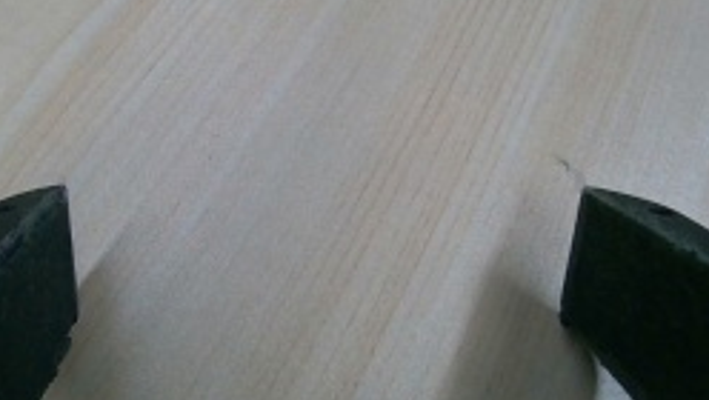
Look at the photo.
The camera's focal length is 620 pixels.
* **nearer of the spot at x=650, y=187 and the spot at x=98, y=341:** spot at x=98, y=341
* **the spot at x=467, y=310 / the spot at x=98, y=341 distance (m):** 0.06
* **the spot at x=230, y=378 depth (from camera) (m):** 0.10
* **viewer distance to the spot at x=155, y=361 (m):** 0.10
